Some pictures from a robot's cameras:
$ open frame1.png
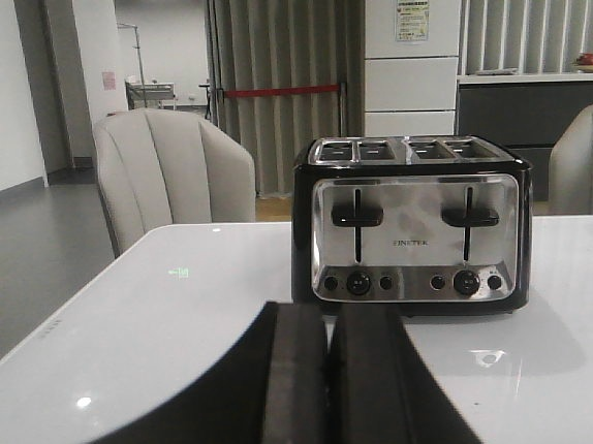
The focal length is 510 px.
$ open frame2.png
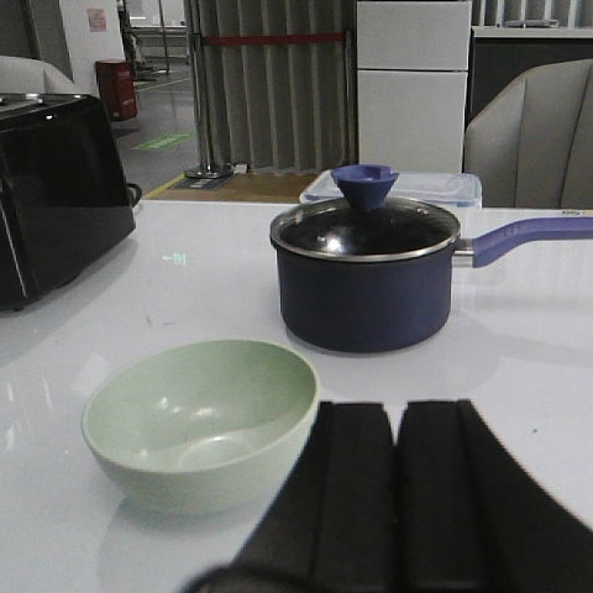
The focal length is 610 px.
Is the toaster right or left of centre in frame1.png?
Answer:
right
